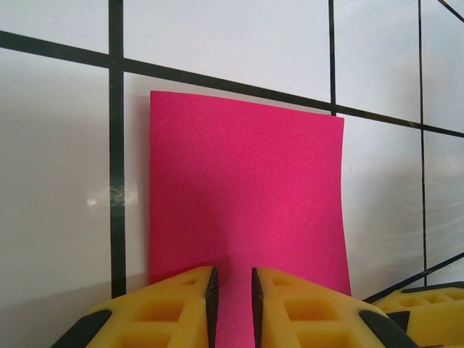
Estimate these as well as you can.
To face the magenta sheet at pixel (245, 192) head-on, the arm should shift in its camera frame up.
